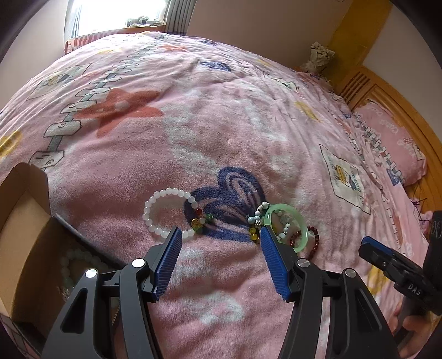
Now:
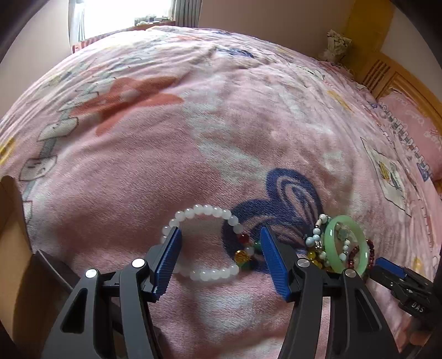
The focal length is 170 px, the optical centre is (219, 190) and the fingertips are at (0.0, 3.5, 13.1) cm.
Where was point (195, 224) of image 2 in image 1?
[166, 200]
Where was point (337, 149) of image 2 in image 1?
[288, 153]
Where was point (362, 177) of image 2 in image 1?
[309, 176]
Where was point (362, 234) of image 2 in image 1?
[304, 220]
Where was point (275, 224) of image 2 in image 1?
[221, 204]
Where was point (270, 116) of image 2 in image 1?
[230, 127]
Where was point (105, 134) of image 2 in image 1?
[104, 136]
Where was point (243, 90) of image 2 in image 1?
[213, 105]
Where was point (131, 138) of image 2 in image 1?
[124, 142]
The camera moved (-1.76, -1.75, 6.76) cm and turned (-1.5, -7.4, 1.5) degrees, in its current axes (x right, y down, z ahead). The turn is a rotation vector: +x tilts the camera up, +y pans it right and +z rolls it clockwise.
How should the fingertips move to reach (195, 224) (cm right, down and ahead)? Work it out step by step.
In image 1: (166, 200)
Lens distortion: small
Corrected for the turn = (166, 200) rotated by (1.5, 7.4, -1.5) degrees = (190, 196)
Disparity in y = 196 - 224 = -28 px
Pixels from centre = 196 - 190 = 6 px
Depth = (focal length * move down - pixels from centre * move ahead) / disparity = (170 * (-1.75) - 6 * 6.76) / (-28) = (-297.5 - 40.56) / (-28) = -338.06 / (-28) = 12.1 cm
Right of the camera = (x - centre x) * depth / focal length = (195 - 219) * 12.1 / 170 = -1.7 cm
Down from the camera = (y - centre y) * depth / focal length = (224 - 190) * 12.1 / 170 = 2.4 cm
From the fingertips = (right, down, depth) - fingertips = (-1.7, 2.4, 12.1) - (0.0, 3.5, 13.1) = (-1.7, -1.1, -1.0) cm
Between the fingers? maybe
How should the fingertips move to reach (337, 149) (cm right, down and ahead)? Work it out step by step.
In image 1: (288, 153)
Lens distortion: too large to triangulate
Depth by eye: about 21.2 cm
Right of the camera: about 18.3 cm
Down from the camera: about -6.2 cm
From the fingertips = (right, down, depth) - fingertips = (18.3, -6.2, 21.2) - (0.0, 3.5, 13.1) = (18.3, -9.7, 8.1) cm
Between the fingers? no
